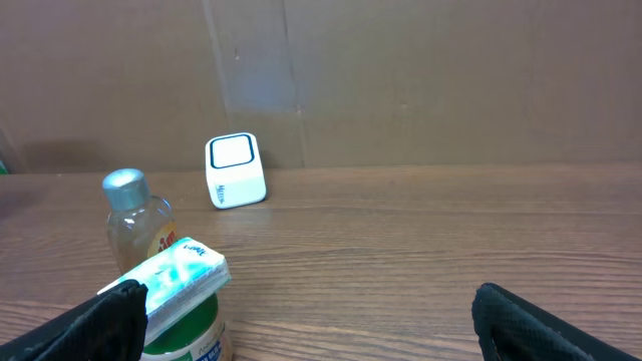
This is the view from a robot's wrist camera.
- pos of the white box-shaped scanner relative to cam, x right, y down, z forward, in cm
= (-14.1, -3.4, 54.3)
